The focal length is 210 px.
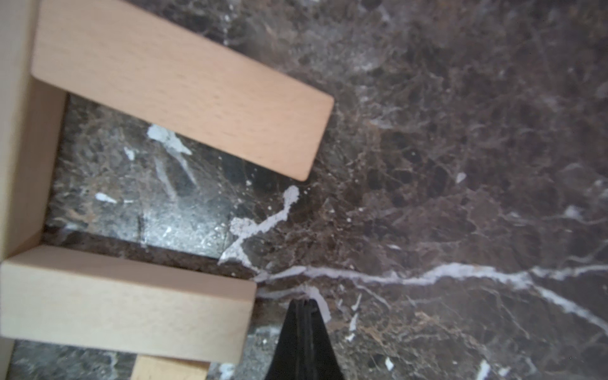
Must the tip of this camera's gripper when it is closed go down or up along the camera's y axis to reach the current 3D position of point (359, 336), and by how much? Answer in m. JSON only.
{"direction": "down", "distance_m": 0.021}

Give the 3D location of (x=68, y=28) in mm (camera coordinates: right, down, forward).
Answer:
(-68, -44, 62)

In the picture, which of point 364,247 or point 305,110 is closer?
point 305,110

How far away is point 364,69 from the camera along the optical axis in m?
0.085

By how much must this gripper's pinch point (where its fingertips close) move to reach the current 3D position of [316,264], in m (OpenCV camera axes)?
(0.006, -0.018, 0.006)

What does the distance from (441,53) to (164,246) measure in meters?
0.139

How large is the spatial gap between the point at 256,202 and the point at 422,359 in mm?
124

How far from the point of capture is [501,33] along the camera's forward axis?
0.286 ft

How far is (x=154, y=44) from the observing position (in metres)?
0.064

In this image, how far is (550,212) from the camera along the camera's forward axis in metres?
0.107

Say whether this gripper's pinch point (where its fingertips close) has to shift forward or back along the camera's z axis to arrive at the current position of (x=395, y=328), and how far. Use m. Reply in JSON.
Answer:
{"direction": "forward", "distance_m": 0.018}

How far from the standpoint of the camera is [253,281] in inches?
3.94

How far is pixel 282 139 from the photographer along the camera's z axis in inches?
2.89

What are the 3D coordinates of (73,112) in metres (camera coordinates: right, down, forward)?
(-0.085, -0.027, 0.079)

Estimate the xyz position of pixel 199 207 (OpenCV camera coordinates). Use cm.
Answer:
(-4.3, 0.7, 9.1)

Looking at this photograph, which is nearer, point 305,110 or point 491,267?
point 305,110

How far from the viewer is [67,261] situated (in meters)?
0.082

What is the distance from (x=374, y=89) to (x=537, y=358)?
17.8cm

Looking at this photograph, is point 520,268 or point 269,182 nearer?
point 269,182

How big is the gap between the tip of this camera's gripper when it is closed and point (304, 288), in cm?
1.0

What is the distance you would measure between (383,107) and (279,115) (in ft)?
0.151

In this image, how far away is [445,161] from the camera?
0.096 m

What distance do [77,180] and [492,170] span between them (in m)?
0.179

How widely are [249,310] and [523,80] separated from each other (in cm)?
14.9

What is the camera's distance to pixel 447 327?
0.382 ft
